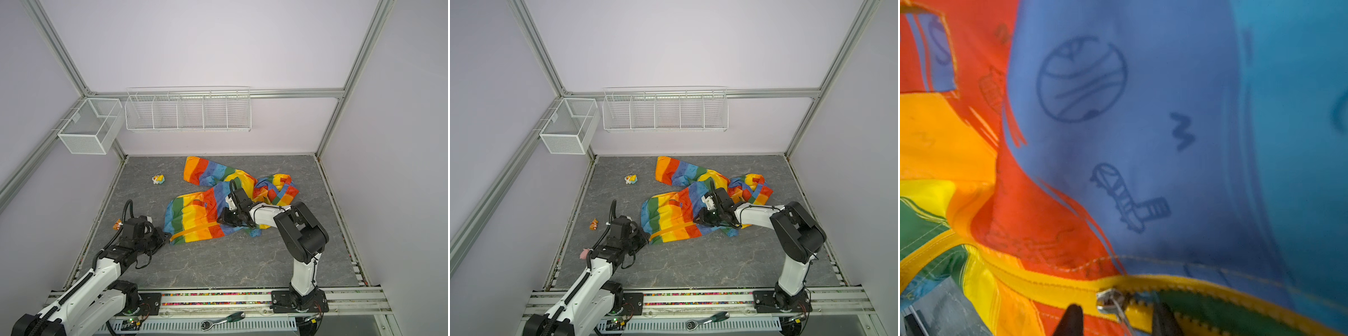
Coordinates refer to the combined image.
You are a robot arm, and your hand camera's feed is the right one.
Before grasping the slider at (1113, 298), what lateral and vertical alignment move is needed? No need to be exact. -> right 1 mm / up 2 mm
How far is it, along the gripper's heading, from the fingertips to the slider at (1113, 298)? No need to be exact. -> 6 mm
